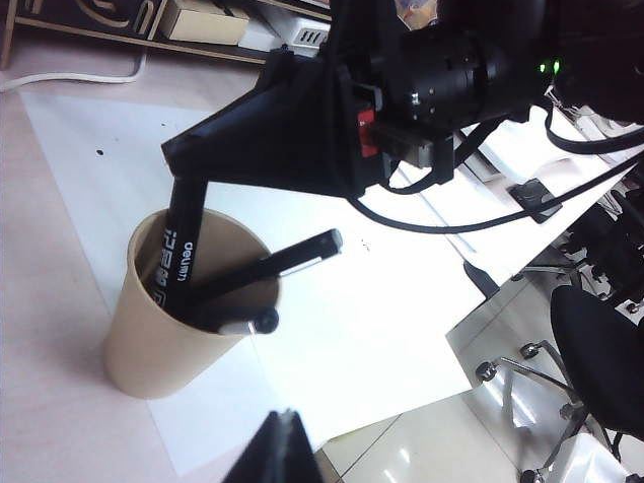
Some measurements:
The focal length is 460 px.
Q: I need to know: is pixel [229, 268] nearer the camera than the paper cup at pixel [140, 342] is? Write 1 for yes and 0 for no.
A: 0
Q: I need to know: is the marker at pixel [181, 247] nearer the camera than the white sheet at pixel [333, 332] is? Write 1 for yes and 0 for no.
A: 1
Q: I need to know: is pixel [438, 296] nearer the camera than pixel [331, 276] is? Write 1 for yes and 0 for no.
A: 0
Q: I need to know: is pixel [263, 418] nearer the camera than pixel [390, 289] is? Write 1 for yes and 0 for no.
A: 1
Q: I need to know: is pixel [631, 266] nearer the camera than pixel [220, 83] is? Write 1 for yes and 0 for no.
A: 0
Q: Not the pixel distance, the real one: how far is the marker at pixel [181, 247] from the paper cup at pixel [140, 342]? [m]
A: 0.046 metres.
